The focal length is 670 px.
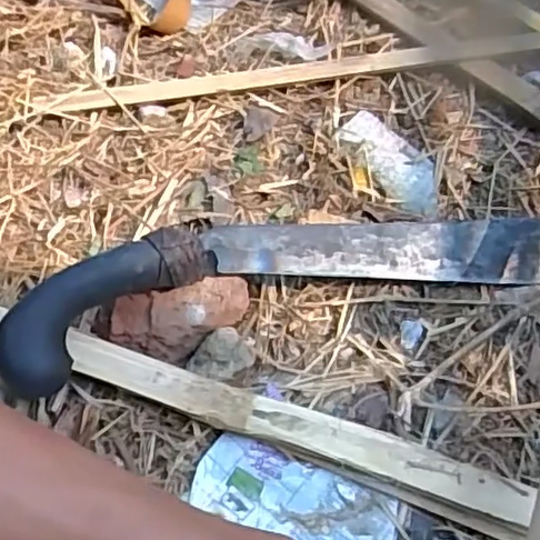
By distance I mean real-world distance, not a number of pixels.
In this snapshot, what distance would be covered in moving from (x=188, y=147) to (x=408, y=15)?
0.214 metres

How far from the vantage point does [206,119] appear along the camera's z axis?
0.528 metres

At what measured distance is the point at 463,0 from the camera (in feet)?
1.816

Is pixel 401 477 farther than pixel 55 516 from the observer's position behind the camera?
Yes

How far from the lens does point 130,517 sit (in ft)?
0.780

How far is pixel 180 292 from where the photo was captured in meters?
0.434

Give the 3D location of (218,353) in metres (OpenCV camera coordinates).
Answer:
(-0.033, 0.053, 0.433)

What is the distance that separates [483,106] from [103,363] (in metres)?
0.341

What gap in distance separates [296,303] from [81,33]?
30.7cm

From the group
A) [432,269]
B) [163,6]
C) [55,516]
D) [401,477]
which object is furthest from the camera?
[163,6]

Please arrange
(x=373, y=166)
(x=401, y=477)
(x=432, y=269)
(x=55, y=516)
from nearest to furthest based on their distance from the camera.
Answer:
(x=55, y=516) → (x=401, y=477) → (x=432, y=269) → (x=373, y=166)

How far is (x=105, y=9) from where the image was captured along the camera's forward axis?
0.585m

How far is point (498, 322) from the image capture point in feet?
1.456

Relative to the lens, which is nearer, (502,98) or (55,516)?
(55,516)

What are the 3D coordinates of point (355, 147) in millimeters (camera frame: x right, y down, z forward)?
(64, -92, 501)

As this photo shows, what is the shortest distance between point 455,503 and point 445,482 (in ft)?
0.041

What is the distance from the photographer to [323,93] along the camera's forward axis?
1.735 ft

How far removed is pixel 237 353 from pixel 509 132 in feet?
0.882

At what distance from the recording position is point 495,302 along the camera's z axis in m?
0.455

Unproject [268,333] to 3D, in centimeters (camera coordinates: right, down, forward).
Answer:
(-0.1, 4.3, 45.8)

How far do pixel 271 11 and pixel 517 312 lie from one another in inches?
13.20

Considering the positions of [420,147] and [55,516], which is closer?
[55,516]

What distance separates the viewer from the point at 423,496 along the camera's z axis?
39.5 centimetres
